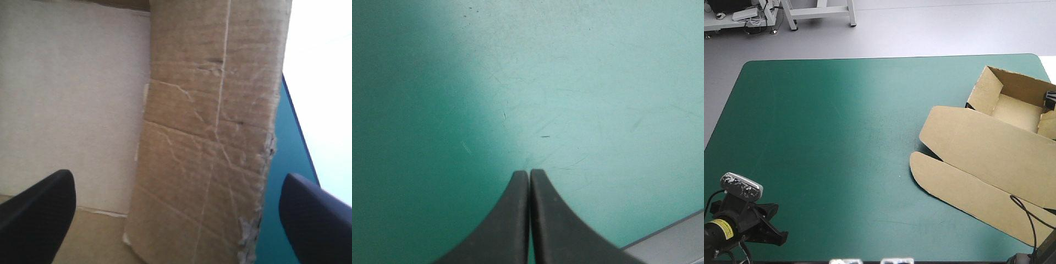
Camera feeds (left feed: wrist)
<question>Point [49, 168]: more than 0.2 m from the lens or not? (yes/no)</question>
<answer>Yes.</answer>
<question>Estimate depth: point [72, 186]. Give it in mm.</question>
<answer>Approx. 118 mm.</answer>
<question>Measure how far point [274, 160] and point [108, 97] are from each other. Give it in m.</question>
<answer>Approx. 0.153 m.</answer>
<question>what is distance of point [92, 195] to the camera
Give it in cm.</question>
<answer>Approx. 24.4 cm.</answer>
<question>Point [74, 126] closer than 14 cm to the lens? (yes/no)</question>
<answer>No.</answer>
